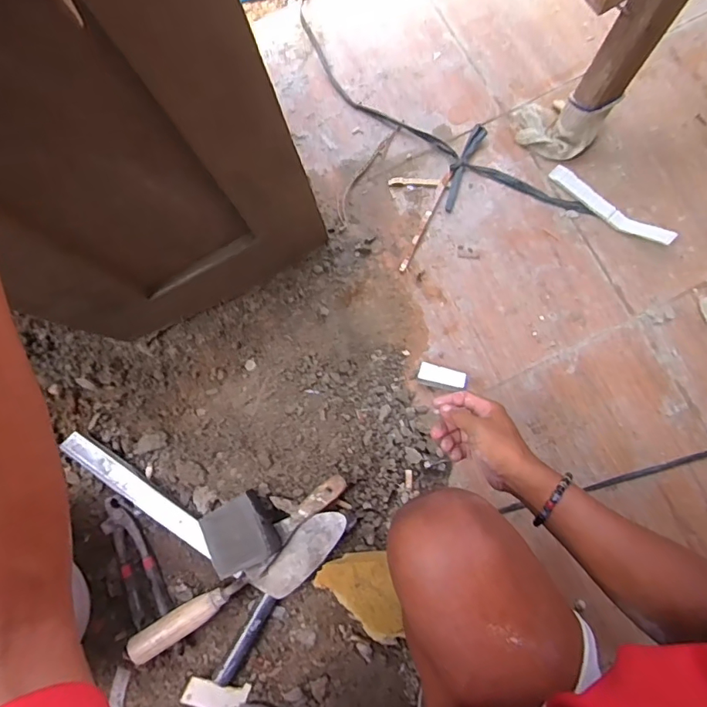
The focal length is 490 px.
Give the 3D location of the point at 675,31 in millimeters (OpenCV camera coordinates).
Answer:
(524, -524, 793)

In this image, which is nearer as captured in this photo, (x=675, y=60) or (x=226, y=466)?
(x=226, y=466)

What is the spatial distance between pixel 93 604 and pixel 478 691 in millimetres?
534

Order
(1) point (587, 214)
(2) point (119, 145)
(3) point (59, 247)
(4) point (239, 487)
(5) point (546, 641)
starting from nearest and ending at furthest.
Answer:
(5) point (546, 641) < (2) point (119, 145) < (3) point (59, 247) < (4) point (239, 487) < (1) point (587, 214)

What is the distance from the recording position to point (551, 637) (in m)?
0.379

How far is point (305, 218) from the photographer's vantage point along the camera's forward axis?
2.211 ft

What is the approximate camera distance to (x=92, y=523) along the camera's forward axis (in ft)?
2.201

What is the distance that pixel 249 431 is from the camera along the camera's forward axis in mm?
692

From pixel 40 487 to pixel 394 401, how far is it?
536 mm

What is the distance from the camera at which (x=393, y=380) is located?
739 mm

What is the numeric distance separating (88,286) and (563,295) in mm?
656

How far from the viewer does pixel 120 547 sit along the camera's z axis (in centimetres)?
64.6

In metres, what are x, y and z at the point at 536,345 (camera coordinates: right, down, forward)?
(0.274, -0.012, 0.732)

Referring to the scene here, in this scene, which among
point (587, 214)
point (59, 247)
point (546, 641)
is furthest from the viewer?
point (587, 214)

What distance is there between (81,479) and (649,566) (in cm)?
68.6

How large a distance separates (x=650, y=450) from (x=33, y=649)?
0.727m

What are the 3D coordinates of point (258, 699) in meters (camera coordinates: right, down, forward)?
(-0.124, 0.449, 0.633)

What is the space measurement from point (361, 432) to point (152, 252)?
1.183 ft

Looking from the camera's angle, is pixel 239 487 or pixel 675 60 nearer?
pixel 239 487

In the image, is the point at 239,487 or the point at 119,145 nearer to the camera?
the point at 119,145

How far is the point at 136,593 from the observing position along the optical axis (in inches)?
25.04

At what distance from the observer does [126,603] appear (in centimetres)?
63.8

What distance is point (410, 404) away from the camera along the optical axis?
0.732 meters
